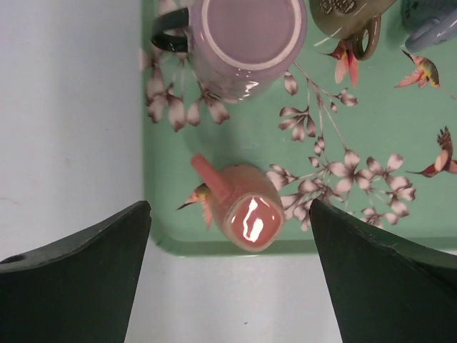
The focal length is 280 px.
Prompt: For someone facing the lens head-on, which arm, left or right, could reach the green tray seen at (394, 124) without crossing their body?
Response: left

Prompt: Starting from the centre of the picture, which direction leads away from the green tray seen at (394, 124), right or left?
Response: left

Prompt: If a tool sweeps the pale blue patterned mug seen at (429, 19) leftward in the camera image, does the pale blue patterned mug seen at (429, 19) get closer to the pink-brown mug seen at (245, 200)?
Response: yes

Prompt: Suppose the pink-brown mug seen at (245, 200) gets packed so it sits right over the pale blue patterned mug seen at (429, 19). In the photo, does the pink-brown mug seen at (245, 200) move left or right?
Response: right

